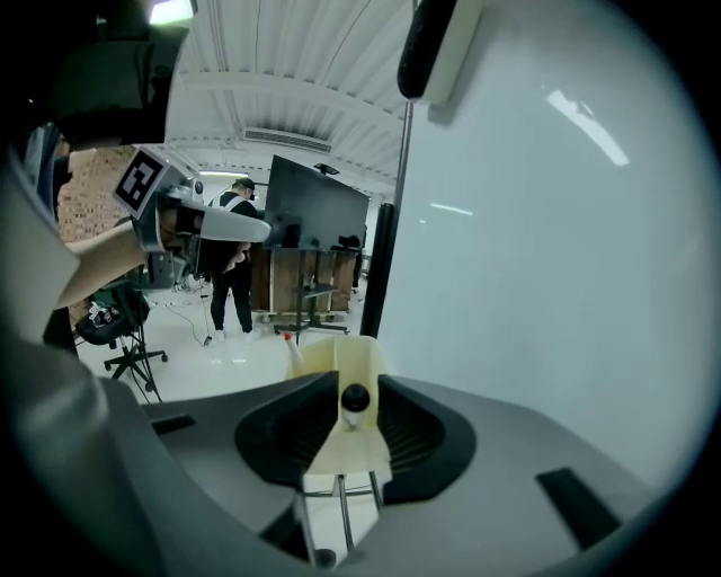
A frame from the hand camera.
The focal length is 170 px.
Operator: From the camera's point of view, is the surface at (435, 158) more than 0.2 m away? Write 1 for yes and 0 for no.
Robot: 0
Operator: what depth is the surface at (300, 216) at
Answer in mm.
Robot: Estimated at 1357 mm.
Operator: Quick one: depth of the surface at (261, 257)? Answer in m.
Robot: Looks like 1.838 m.
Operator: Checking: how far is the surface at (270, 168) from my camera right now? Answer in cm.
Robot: Depth: 102.4 cm.
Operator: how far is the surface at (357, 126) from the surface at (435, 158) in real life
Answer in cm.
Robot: Approximately 307.9 cm.
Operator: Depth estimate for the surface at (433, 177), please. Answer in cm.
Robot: Close to 11.9 cm.
